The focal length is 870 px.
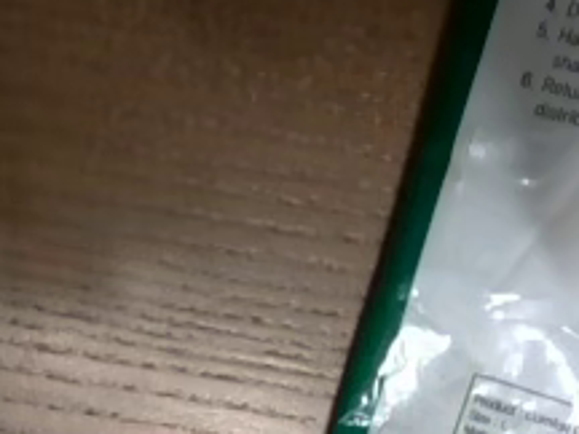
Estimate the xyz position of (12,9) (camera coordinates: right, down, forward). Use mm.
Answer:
(-40, -30, 127)

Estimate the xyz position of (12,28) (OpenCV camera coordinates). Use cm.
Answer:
(-4.0, -2.7, 12.7)

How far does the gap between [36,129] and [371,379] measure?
0.07 meters

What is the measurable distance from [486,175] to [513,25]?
21 mm

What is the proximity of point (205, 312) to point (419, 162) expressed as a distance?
0.04 m

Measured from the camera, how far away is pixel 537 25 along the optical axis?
0.12 metres

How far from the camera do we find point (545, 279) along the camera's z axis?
0.432 ft

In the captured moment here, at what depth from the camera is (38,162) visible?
132 millimetres

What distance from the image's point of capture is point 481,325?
0.13 metres

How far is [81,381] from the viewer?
0.465 ft

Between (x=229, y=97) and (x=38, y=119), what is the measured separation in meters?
0.03

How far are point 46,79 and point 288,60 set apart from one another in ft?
0.12

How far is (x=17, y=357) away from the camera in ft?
0.46

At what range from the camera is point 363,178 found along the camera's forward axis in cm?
13.5

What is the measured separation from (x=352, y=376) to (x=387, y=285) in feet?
0.06

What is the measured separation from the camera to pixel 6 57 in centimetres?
12.8

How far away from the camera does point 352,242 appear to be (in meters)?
0.14

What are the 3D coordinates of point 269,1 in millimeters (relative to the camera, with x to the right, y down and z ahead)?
(-3, -31, 128)
